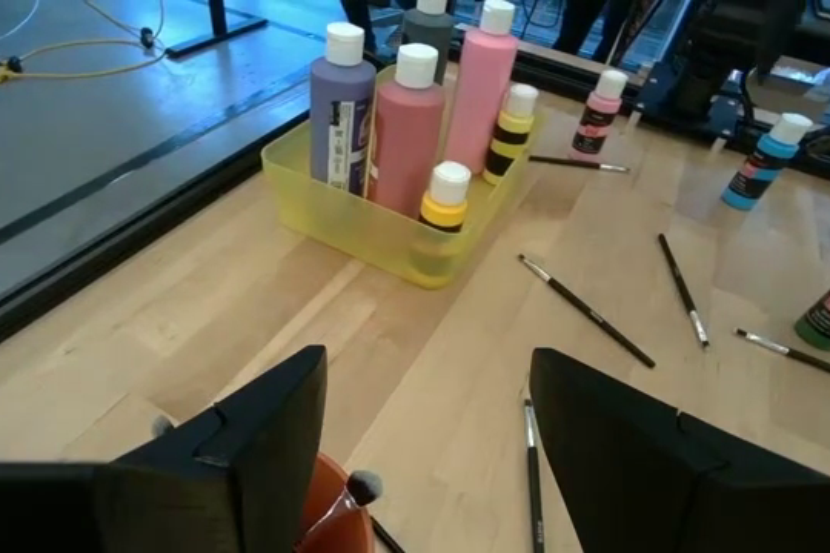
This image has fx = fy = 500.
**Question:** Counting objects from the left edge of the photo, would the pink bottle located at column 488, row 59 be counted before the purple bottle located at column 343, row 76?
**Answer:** no

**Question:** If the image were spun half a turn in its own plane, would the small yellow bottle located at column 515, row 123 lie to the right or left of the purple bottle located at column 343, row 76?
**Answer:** left

